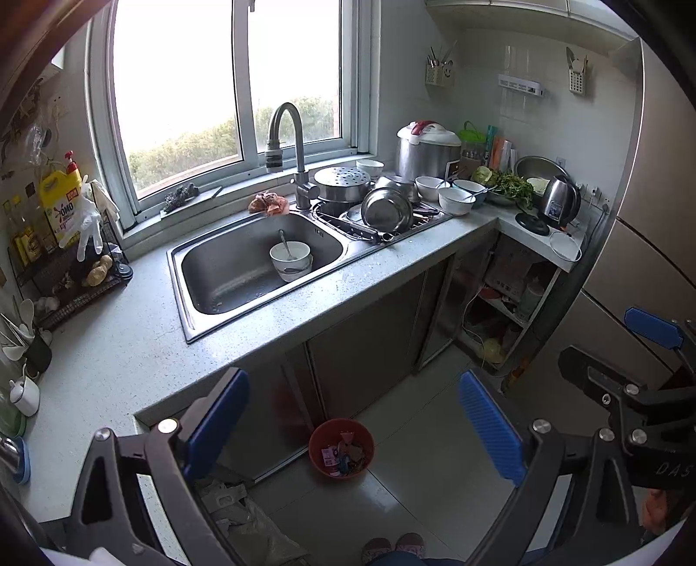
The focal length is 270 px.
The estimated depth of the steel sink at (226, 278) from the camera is 806 mm.
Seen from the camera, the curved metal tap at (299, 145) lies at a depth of 682 mm.
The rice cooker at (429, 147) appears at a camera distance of 833 mm.
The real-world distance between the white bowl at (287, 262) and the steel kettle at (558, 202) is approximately 1000 mm.
